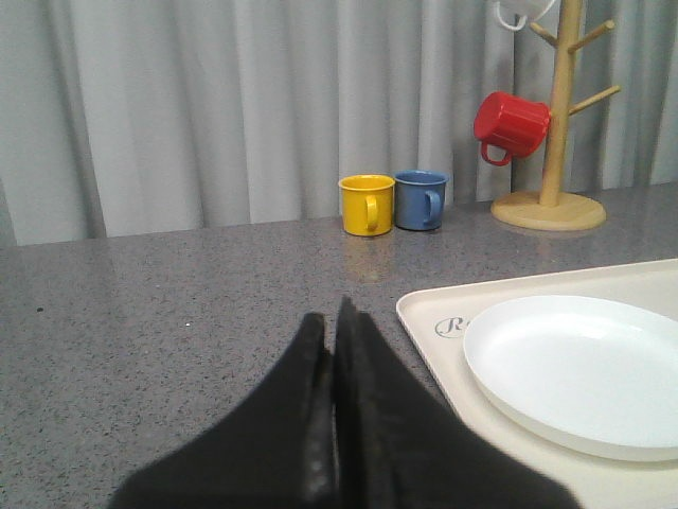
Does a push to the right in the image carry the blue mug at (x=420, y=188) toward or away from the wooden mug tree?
Toward
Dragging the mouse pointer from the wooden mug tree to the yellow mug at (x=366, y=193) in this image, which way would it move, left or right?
Left
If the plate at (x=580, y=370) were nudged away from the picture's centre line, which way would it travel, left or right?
Right
